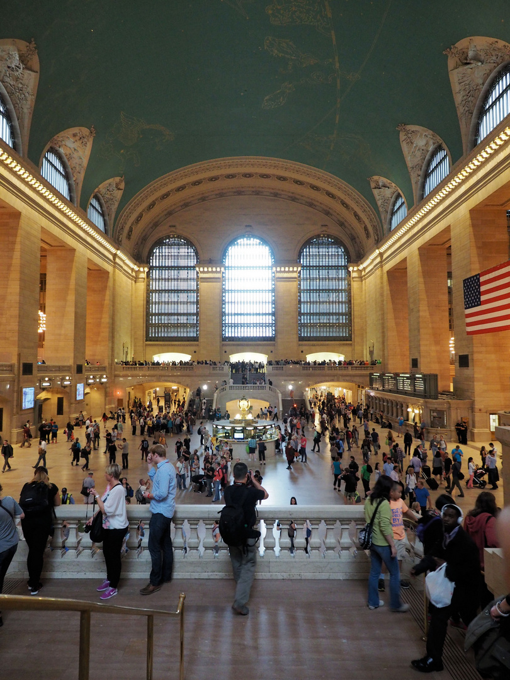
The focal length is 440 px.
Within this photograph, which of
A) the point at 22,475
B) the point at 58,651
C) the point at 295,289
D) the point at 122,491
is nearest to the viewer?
the point at 58,651

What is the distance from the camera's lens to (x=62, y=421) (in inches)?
912

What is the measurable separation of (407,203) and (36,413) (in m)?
22.7

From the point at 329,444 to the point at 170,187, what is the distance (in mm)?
23702

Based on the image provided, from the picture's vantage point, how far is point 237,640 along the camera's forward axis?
306cm

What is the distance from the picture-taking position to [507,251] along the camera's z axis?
1866cm

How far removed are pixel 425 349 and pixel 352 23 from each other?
52.4ft

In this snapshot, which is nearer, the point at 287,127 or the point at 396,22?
the point at 396,22

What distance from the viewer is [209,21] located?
18531mm

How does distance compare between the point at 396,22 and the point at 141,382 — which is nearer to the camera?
the point at 396,22

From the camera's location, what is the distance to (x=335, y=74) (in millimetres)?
21469

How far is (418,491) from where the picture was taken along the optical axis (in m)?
8.29

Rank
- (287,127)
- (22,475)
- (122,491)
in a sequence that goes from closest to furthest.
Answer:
(122,491)
(22,475)
(287,127)

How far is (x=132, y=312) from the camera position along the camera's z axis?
36.8 metres

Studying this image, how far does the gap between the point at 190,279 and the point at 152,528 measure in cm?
3516

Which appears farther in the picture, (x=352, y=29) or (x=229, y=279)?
(x=229, y=279)

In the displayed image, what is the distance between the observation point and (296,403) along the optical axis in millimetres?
28797

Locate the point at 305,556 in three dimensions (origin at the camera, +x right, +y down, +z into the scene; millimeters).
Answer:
(465, 1991, 4062)

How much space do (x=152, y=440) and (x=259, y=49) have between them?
1837 centimetres

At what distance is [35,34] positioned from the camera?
16.2 meters

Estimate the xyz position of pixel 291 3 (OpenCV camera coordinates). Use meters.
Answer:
(1.48, -13.52, 17.78)

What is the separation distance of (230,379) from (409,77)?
1922 cm

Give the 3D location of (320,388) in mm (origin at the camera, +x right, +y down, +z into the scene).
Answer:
(6093, 4504, 41375)
